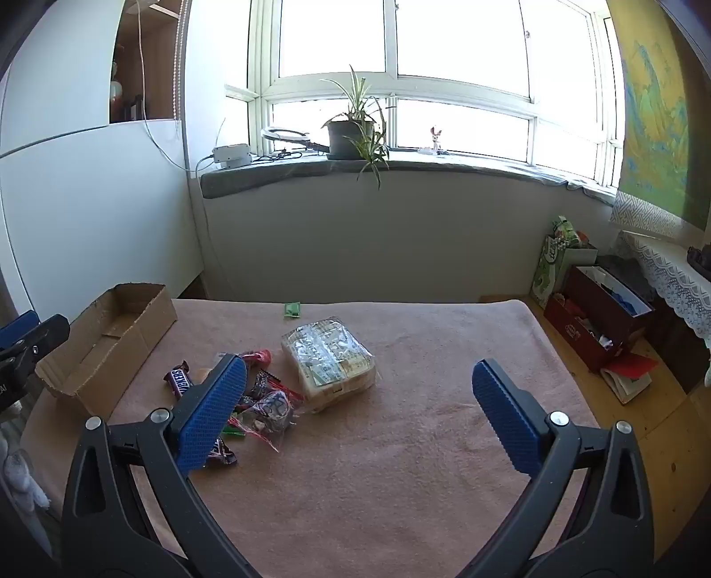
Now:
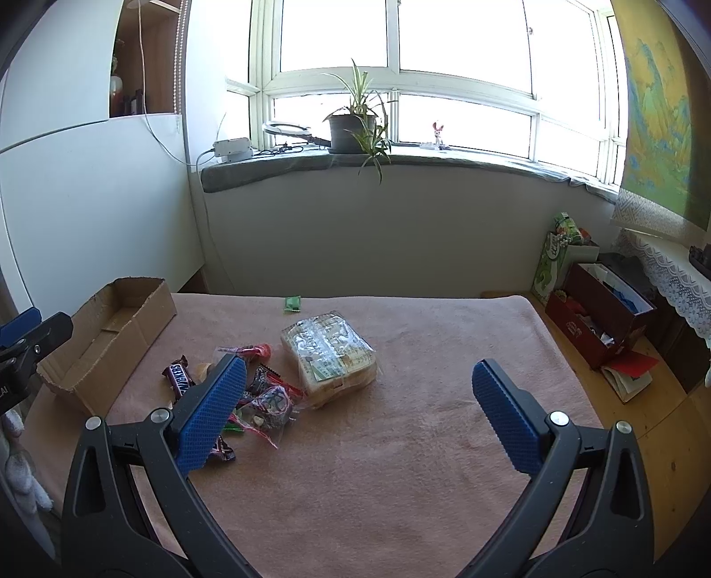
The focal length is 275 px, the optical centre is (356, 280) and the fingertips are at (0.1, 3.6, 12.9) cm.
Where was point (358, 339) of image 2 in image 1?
[357, 344]
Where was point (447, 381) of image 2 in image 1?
[446, 385]
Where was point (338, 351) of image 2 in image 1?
[338, 356]
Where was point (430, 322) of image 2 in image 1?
[429, 326]
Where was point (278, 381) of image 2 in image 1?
[279, 386]
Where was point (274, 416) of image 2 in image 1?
[275, 421]
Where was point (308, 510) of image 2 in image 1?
[309, 512]
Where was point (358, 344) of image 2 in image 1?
[357, 350]
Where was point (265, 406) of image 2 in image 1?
[265, 411]
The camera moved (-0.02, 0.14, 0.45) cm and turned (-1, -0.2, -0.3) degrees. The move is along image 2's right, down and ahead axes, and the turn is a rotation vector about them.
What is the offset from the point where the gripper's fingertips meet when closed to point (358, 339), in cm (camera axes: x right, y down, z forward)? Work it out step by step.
Match in image 1: (357, 344)
Lens distortion: small
With the camera's turn undone = (357, 344) rotated by (1, 0.2, 0.3) degrees = (358, 339)
Shift in x = 358 - 358 = 0 px, too small to triangulate
Depth: about 28.4 cm
Right of the camera = (x - centre x) * depth / focal length = (358 - 356) * 28.4 / 275 = 0.2 cm
Down from the camera = (y - centre y) * depth / focal length = (339 - 280) * 28.4 / 275 = 6.1 cm
Offset = (right, down, depth) - fingertips = (0.2, 6.1, 28.4) - (0.1, 3.6, 12.9) = (0.1, 2.5, 15.5) cm
Between the fingers? no
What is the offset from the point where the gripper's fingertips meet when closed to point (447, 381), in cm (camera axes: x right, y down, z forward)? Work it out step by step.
Match in image 1: (446, 385)
Lens distortion: small
With the camera's turn undone = (446, 385) rotated by (1, 0.2, 0.3) degrees = (446, 380)
Shift in x = 446 - 447 = -1 px, too small to triangulate
Depth: about 28.1 cm
Right of the camera: about 10.2 cm
Down from the camera: about 11.2 cm
Offset = (right, down, depth) - fingertips = (10.2, 11.2, 28.1) - (0.1, 3.6, 12.9) = (10.1, 7.6, 15.2) cm
Between the fingers? no
